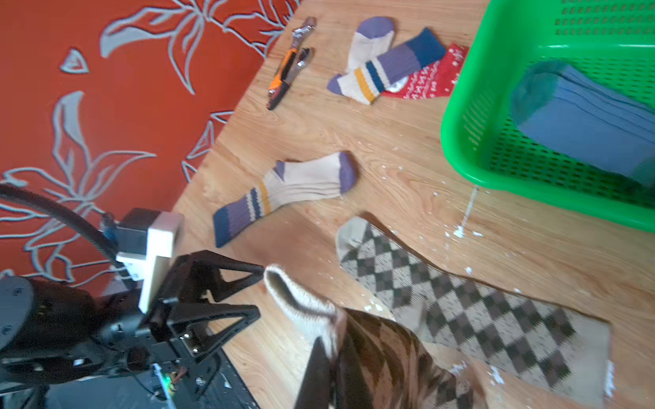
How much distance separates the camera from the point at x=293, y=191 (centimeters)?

47.6 cm.

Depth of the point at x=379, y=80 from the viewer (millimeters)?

450 mm.

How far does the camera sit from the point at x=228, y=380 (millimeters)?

434 mm.

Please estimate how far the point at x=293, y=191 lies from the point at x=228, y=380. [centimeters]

30.3 cm.

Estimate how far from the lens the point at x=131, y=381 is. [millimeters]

530 mm.

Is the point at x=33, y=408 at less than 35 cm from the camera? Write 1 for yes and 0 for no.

0

